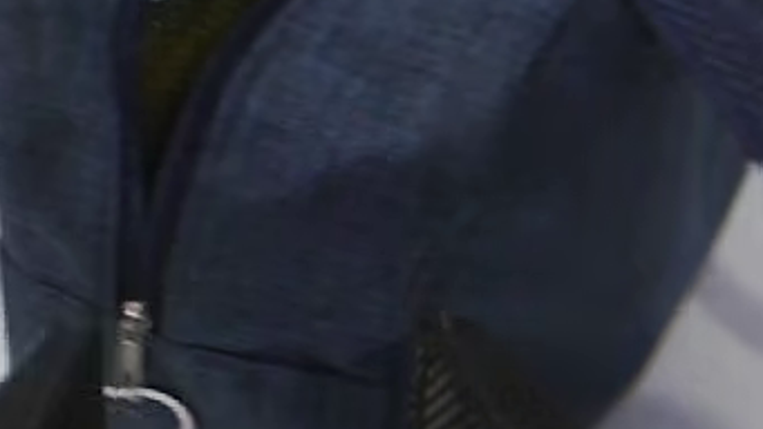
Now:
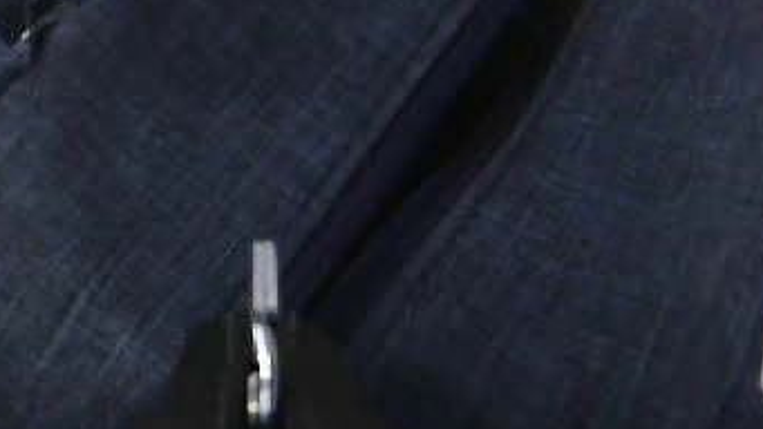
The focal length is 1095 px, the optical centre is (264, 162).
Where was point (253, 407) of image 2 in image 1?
on the gripper
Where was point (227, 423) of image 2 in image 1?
on the gripper
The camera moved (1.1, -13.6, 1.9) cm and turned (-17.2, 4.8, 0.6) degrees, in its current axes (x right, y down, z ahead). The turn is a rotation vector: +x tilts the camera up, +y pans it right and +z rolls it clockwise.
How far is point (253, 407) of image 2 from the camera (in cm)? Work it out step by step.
Match in image 1: it moves with the camera, so can't triangulate
Depth by eye ≈ 10.2 cm
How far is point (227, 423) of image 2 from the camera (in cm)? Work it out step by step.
Match in image 1: it moves with the camera, so can't triangulate
Depth by eye ≈ 9.3 cm
